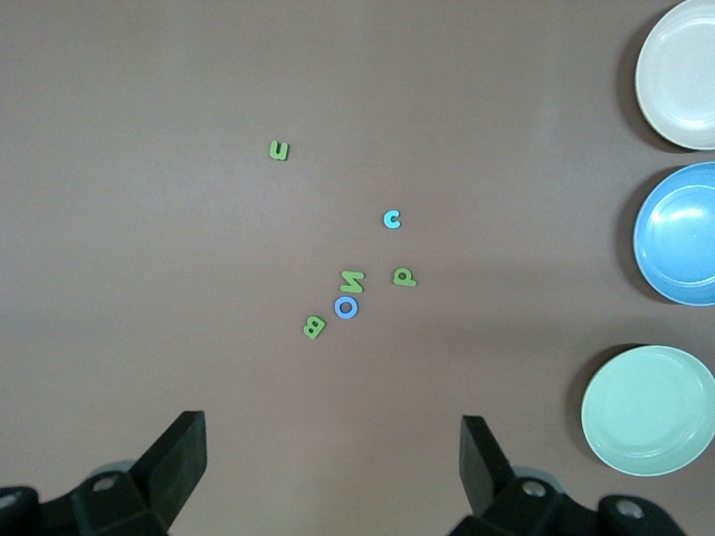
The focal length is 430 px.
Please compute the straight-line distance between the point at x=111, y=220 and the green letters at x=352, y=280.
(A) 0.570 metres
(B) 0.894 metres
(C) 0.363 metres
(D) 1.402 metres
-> C
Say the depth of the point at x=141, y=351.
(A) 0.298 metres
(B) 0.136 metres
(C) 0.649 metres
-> C
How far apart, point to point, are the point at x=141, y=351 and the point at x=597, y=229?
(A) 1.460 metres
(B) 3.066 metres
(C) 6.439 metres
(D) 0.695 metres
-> D
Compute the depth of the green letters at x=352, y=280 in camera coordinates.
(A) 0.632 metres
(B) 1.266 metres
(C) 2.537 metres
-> A
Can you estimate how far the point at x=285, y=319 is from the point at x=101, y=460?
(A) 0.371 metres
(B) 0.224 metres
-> A
